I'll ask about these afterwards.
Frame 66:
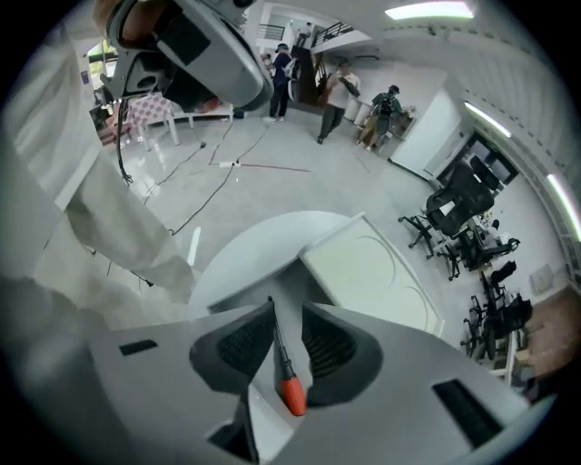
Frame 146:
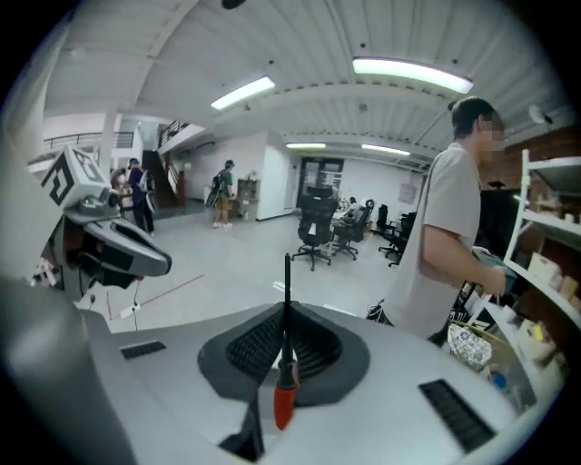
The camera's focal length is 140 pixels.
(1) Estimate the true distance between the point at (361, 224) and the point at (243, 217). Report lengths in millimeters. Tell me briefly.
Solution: The distance from the point at (361, 224) to the point at (243, 217) is 3252mm.
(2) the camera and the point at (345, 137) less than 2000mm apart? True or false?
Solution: false
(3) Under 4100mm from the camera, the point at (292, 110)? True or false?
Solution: true
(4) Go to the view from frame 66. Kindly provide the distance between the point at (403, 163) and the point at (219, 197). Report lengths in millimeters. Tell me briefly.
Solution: distance from the point at (403, 163) to the point at (219, 197) is roughly 4122mm
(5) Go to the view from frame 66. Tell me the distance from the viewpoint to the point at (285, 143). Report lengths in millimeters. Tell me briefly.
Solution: The camera sees the point at (285, 143) at a depth of 1776mm.
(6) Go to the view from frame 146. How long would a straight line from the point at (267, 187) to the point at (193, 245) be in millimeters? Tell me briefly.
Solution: The distance from the point at (267, 187) to the point at (193, 245) is 2599mm.
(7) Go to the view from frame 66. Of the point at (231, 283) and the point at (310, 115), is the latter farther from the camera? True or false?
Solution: true
